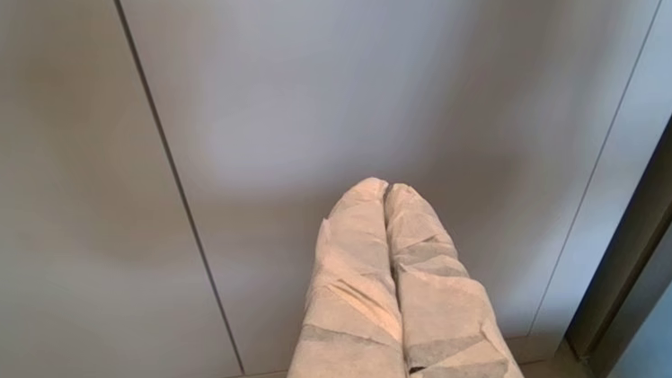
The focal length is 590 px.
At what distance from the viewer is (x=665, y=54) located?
57.3cm

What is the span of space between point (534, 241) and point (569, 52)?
0.28 metres

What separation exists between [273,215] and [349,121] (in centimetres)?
14.2

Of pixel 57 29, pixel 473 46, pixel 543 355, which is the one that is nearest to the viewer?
pixel 57 29

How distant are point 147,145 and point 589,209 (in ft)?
1.72

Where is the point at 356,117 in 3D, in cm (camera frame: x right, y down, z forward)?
(1.6, -6.6, 55.7)

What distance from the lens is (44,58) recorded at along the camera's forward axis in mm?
458

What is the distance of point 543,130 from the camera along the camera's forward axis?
0.62 meters

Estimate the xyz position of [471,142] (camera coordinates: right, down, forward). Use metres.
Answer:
(0.134, -0.047, 0.609)

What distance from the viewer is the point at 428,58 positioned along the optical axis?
52.6cm

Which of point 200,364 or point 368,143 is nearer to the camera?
point 368,143

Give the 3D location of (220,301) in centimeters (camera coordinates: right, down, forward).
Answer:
(-14.9, 14.1, 73.2)

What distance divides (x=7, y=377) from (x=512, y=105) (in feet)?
2.38

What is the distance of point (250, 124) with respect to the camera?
21.31 inches

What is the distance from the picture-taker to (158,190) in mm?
576

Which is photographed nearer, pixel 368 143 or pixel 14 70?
pixel 14 70

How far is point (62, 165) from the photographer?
0.53m

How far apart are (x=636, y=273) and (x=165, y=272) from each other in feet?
2.04

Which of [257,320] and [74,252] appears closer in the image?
[74,252]

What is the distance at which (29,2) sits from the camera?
1.396 feet

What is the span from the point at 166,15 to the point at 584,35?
359 mm

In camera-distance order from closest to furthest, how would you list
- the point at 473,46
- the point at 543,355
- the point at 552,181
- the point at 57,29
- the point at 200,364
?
1. the point at 57,29
2. the point at 473,46
3. the point at 552,181
4. the point at 200,364
5. the point at 543,355

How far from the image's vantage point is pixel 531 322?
91.3 centimetres
